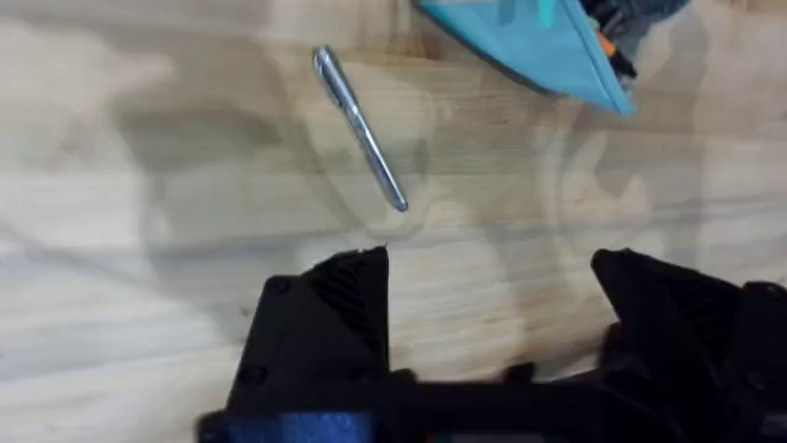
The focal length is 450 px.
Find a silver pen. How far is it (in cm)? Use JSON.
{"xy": [326, 62], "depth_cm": 30.3}
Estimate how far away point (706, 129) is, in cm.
54.0
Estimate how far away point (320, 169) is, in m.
0.334
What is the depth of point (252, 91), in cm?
29.6
